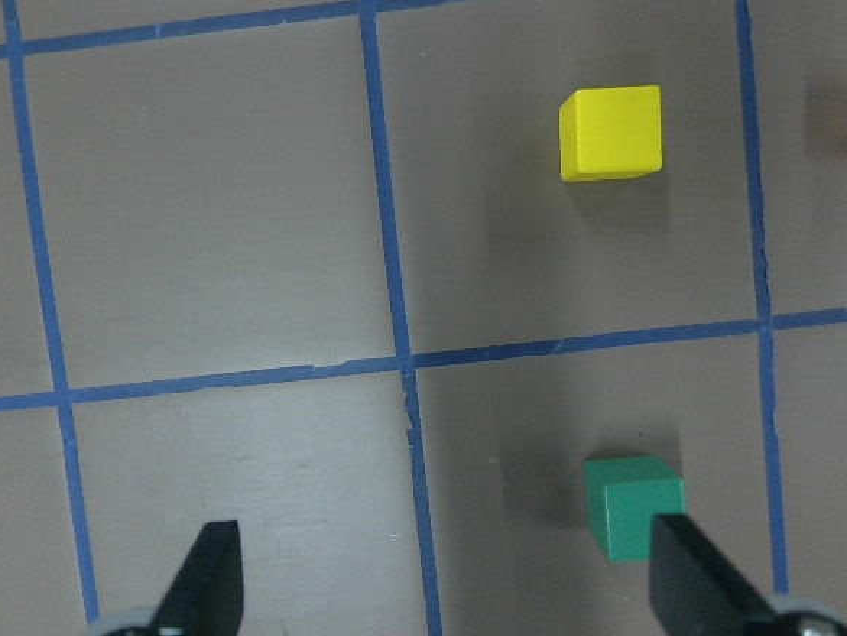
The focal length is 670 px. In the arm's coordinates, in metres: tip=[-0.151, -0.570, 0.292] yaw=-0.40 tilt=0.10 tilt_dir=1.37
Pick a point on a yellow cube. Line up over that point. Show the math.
Yellow cube: pixel (607, 126)
Spot straight below the gripper: (419, 369)
Offset right in the image ≈ 0.113 m
Offset up in the image ≈ 0.149 m
Image right, in the arm's axes = (cos(yaw), sin(yaw)) = (cos(-0.40), sin(-0.40)) = (0.921, -0.389)
Image up, in the arm's axes = (-sin(yaw), cos(yaw)) = (0.389, 0.921)
Move = offset right × image right + offset up × image up = 0.113 × (0.921, -0.389) + 0.149 × (0.389, 0.921) = (0.162, 0.093) m
Goal = tip + move = (-0.151, -0.570) + (0.162, 0.093) = (0.011, -0.477) m
Distance to move = √(0.162² + 0.093²) = 0.187 m
Lined up already (within 0.02 m)? 0.187 ≥ 0.02, so no
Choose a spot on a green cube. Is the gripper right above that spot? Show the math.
Green cube: pixel (630, 490)
Spot straight below the gripper: (419, 369)
Offset right in the image ≈ 0.126 m
Offset up in the image ≈ -0.069 m
Image right, in the arm's axes = (cos(yaw), sin(yaw)) = (cos(-0.40), sin(-0.40)) = (0.921, -0.389)
Image up, in the arm's axes = (-sin(yaw), cos(yaw)) = (0.389, 0.921)
Move = offset right × image right + offset up × image up = 0.126 × (0.921, -0.389) + (-0.069) × (0.389, 0.921) = (0.089, -0.113) m
Goal = tip + move = (-0.151, -0.570) + (0.089, -0.113) = (-0.062, -0.683) m
Distance to move = √(0.089² + (-0.113)²) = 0.144 m
Lined up (within 0.02 m)? 0.144 ≥ 0.02, so no
